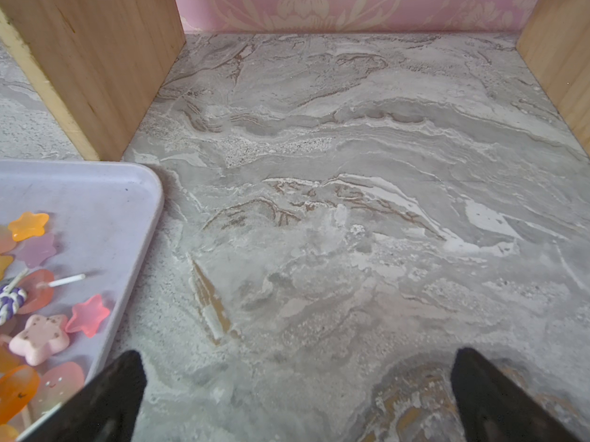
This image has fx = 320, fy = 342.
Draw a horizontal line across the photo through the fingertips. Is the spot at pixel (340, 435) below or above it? below
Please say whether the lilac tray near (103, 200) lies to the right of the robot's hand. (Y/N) N
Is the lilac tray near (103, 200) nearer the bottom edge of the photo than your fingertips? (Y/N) N
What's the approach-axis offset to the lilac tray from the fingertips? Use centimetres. 13.6 centimeters
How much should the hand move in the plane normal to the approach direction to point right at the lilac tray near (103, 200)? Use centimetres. 13.9 centimeters left; 2.2 centimeters down
